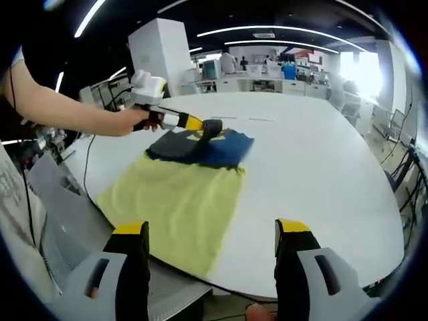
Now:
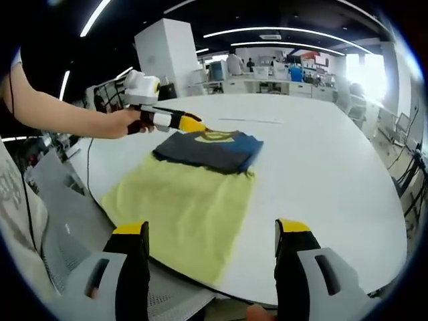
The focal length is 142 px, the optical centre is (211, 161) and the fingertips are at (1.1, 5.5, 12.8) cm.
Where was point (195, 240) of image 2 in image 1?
[187, 235]
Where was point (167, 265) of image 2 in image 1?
[159, 258]
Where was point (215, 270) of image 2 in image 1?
[206, 263]
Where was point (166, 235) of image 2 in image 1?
[160, 231]
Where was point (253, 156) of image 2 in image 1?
[244, 153]
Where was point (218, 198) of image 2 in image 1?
[209, 194]
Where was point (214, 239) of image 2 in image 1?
[205, 234]
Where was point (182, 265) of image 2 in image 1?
[175, 259]
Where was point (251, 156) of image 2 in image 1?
[241, 153]
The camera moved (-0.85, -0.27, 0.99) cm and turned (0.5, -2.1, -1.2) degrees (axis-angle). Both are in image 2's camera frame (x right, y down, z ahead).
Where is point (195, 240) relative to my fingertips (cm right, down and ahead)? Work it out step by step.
Match in image 1: (187, 235)
Lens distortion: too large to triangulate
Estimated depth ≈ 21.0 cm
Right of the camera ≈ -2.6 cm
Down from the camera ≈ 13.3 cm
From the fingertips = (right, down, depth) - fingertips = (-2.6, 13.3, 21.0) - (1.1, 5.5, 12.8) = (-3.7, 7.8, 8.2) cm
Would closing now pinch that exact spot? no
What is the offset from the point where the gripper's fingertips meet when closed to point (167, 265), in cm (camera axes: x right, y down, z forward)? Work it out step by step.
Match in image 1: (159, 258)
Lens distortion: too large to triangulate
Estimated depth ≈ 17.4 cm
Right of the camera ≈ -7.0 cm
Down from the camera ≈ 16.7 cm
From the fingertips = (right, down, depth) - fingertips = (-7.0, 16.7, 17.4) - (1.1, 5.5, 12.8) = (-8.1, 11.2, 4.6) cm
Would closing now pinch that exact spot? no
